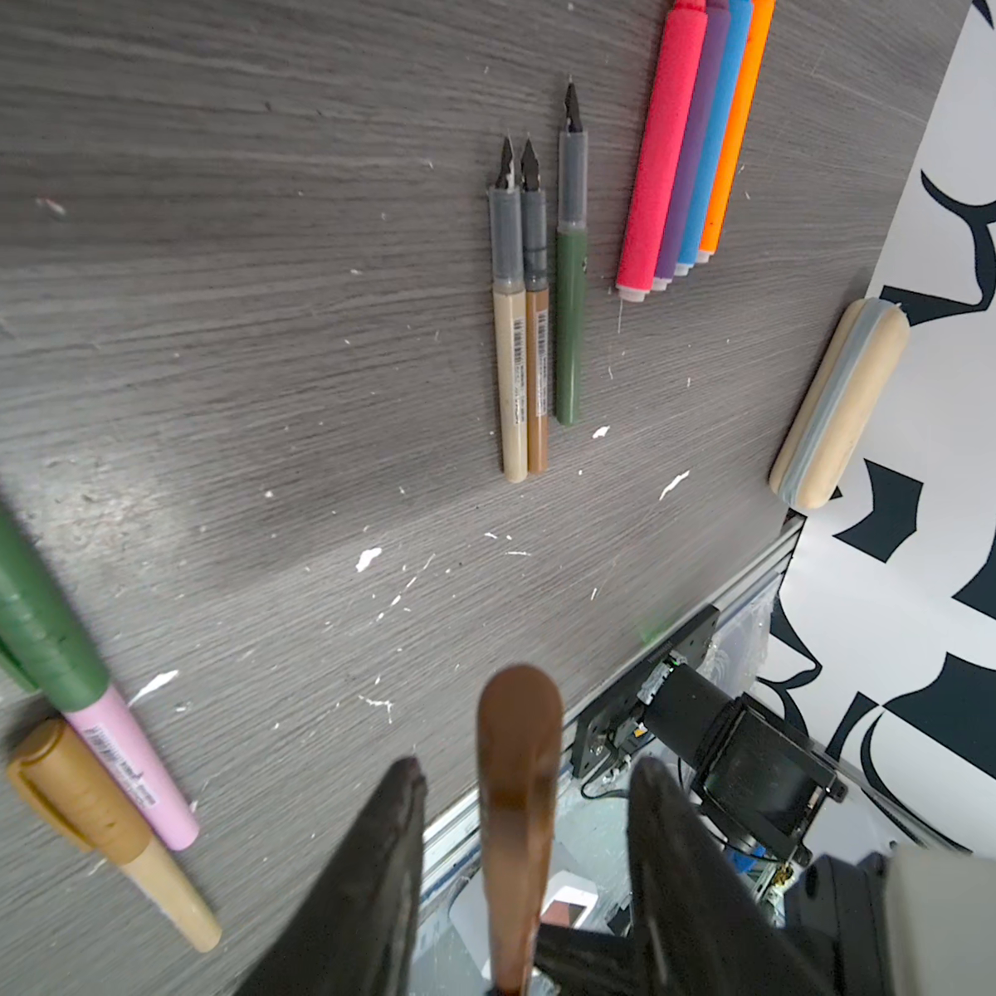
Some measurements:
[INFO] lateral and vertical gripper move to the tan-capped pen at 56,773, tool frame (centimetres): 12 left / 5 down
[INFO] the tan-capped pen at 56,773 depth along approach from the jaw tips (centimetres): 4
